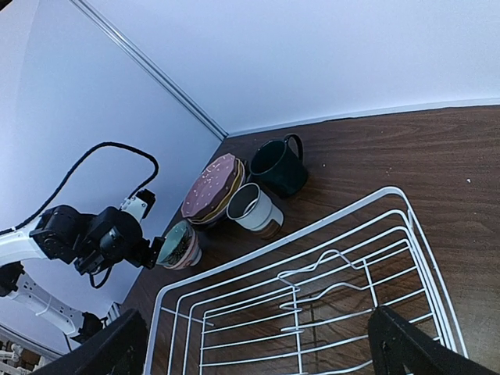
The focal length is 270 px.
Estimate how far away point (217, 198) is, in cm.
57.5
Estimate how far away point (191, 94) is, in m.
0.872
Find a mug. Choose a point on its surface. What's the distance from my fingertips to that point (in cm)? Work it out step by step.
Where the fingertips would meet: at (257, 327), depth ≈ 9.2 cm
Mug: at (276, 167), depth ≈ 47.3 cm
Ahead = object depth − fingertip depth = 47.3 − 9.2 = 38.1 cm
Right of the fingertips ≈ 4.0 cm
Down from the fingertips ≈ -8.7 cm
Distance = √(ahead² + right² + down²) = √(38.1² + 4.0² + (-8.7)²) = 39.3 cm
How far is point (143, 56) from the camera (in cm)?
77.6
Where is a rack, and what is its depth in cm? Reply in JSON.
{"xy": [289, 310], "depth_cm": 36.6}
